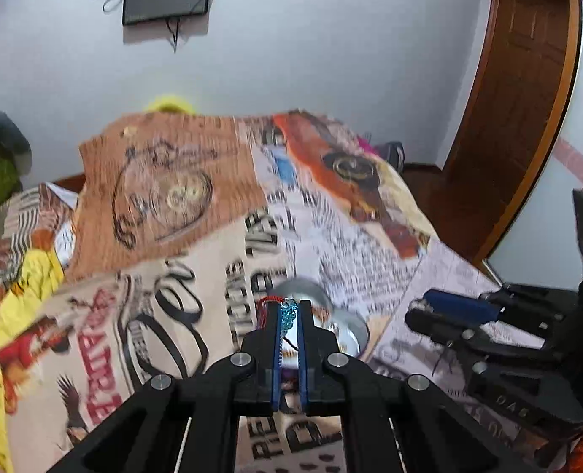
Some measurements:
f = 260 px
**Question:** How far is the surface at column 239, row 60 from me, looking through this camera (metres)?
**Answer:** Maybe 1.042 m.

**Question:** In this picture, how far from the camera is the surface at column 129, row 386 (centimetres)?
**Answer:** The surface at column 129, row 386 sits about 16.8 cm away.

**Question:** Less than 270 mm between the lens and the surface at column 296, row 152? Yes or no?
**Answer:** no

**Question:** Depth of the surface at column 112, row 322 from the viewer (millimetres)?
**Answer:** 202 mm or so.

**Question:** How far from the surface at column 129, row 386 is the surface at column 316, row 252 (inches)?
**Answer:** ~9.8 in

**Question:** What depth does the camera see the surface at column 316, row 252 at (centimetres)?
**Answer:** 30.6 cm or so.

